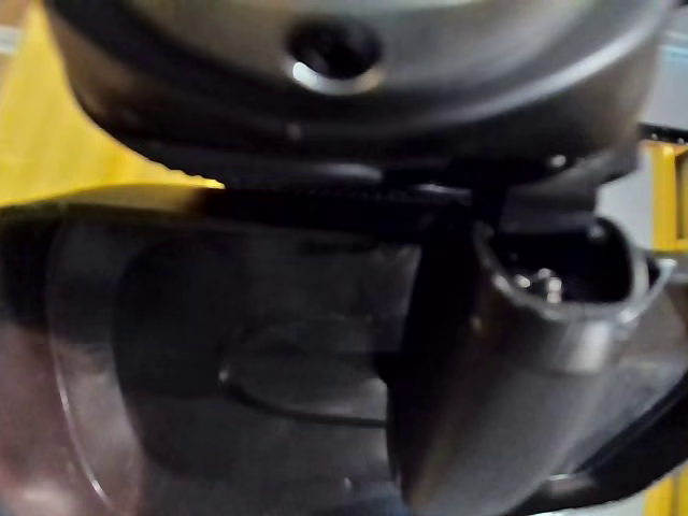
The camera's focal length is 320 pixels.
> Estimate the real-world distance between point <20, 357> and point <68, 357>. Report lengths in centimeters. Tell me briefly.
roughly 1.3 centimetres
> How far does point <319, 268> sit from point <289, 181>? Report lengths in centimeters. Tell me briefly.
Around 3.9 centimetres, point to point.
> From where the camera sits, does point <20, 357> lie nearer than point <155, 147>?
nope
